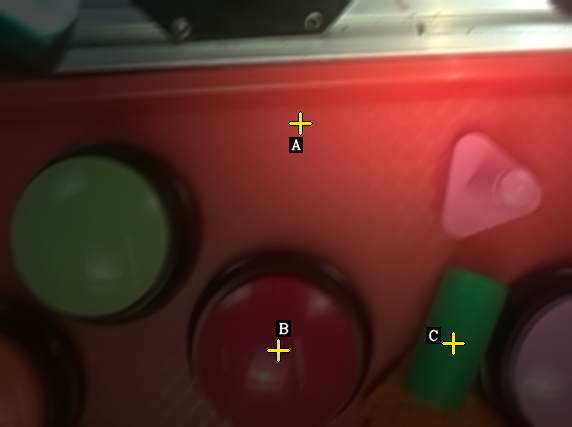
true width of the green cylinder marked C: 2.9 centimetres
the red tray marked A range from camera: 29.4 centimetres
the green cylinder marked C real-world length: 6.3 centimetres
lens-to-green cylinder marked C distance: 26.4 centimetres
